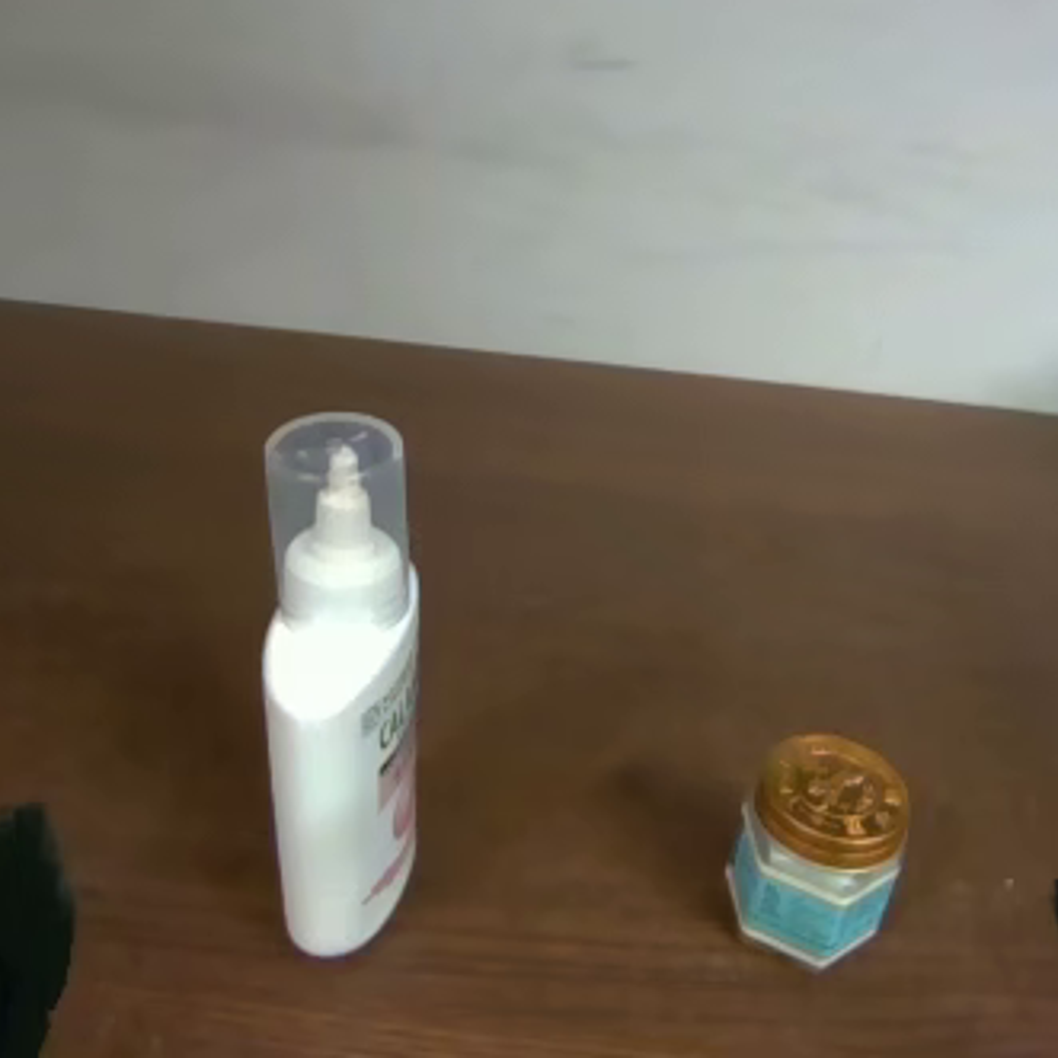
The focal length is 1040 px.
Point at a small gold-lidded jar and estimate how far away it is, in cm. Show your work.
Position in the image: (813, 871)
Edges: (780, 951), (856, 747)
Size in pixels = √((856 - 780)² + (951 - 747)²) = 218 px
True size ≈ 6.0 cm
Depth = focal length × true size / size in pixels = 1040 × 6.0 / 218 = 28.6 cm
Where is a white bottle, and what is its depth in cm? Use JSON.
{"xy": [343, 628], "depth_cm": 22.6}
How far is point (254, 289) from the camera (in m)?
0.63
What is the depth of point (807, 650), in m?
0.41
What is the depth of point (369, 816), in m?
0.25
